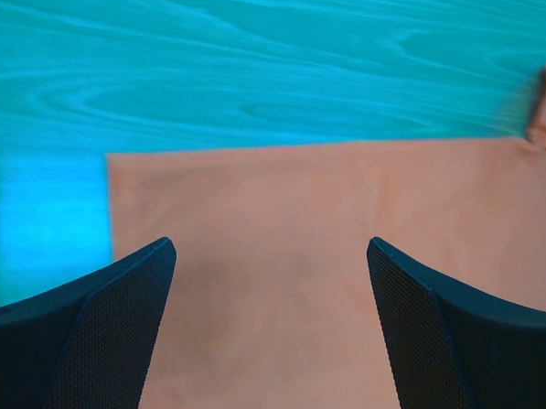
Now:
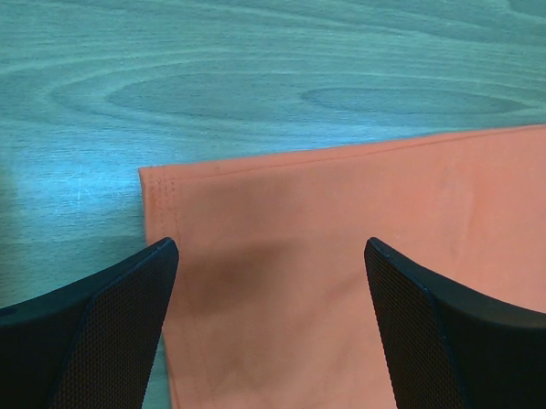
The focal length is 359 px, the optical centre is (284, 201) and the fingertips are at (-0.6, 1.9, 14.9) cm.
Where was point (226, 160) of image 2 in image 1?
[179, 153]
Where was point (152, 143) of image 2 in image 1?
[118, 136]
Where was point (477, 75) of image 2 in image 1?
[381, 100]
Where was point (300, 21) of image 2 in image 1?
[240, 53]
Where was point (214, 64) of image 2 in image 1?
[171, 81]
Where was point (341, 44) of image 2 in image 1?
[272, 72]
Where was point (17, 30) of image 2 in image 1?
[15, 47]
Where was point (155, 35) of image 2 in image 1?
[125, 57]
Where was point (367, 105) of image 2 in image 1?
[293, 118]
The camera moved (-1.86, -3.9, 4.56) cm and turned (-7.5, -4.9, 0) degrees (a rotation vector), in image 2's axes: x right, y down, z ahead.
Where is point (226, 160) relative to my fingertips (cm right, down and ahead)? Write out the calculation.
Match in image 1: (179, 153)
Lens distortion: small
Without the rotation = (179, 153) rotated by (7.5, 4.9, 0) degrees = (209, 106)
Parallax in y = 106 - 160 = -54 px
Pixels from centre = 106 - 201 = -95 px
Depth = (focal length · move down - pixels from centre · move ahead) / parallax = (359 · (-3.9) - (-95) · 4.56) / (-54) = (-1400.1 - (-433.2)) / (-54) = -966.9 / (-54) = 17.9 cm
Right of the camera = (x - centre x) · depth / focal length = (226 - 284) · 17.9 / 359 = -2.9 cm
Down from the camera = (y - centre y) · depth / focal length = (160 - 201) · 17.9 / 359 = -2.0 cm
From the fingertips = (right, down, depth) - fingertips = (-2.9, -2.0, 17.9) - (-0.6, 1.9, 14.9) = (-2.3, -3.9, 3.0) cm
Between the fingers? no
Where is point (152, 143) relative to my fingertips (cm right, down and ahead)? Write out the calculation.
Match in image 1: (118, 136)
Lens distortion: small
Without the rotation = (118, 136) rotated by (7.5, 4.9, 0) degrees = (149, 89)
Parallax in y = 89 - 143 = -54 px
Pixels from centre = 89 - 201 = -112 px
Depth = (focal length · move down - pixels from centre · move ahead) / parallax = (359 · (-3.9) - (-112) · 4.56) / (-54) = (-1400.1 - (-510.72)) / (-54) = -889.38 / (-54) = 16.5 cm
Right of the camera = (x - centre x) · depth / focal length = (152 - 284) · 16.5 / 359 = -6.1 cm
Down from the camera = (y - centre y) · depth / focal length = (143 - 201) · 16.5 / 359 = -2.7 cm
From the fingertips = (right, down, depth) - fingertips = (-6.1, -2.7, 16.5) - (-0.6, 1.9, 14.9) = (-5.5, -4.6, 1.6) cm
Between the fingers? no
